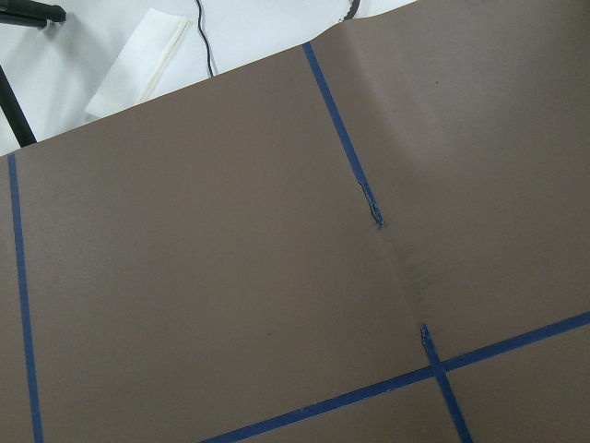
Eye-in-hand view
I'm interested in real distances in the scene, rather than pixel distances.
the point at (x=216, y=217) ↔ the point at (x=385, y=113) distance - 0.225 m.
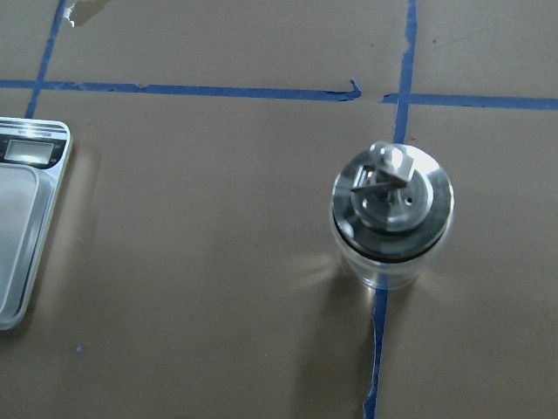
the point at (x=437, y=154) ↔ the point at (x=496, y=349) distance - 0.158 m.
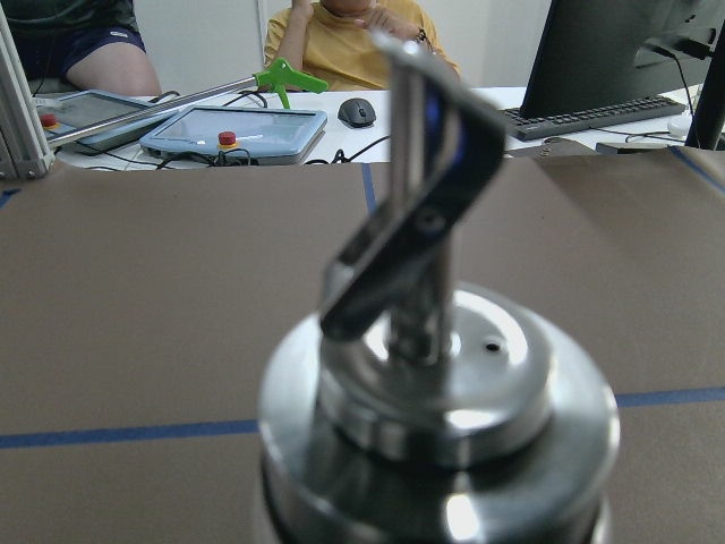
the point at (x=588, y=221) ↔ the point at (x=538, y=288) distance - 0.142 m.
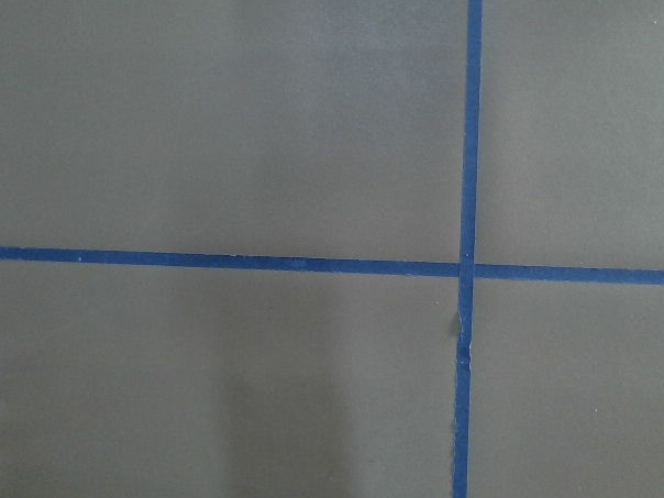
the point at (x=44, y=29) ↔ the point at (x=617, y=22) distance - 0.427 m.
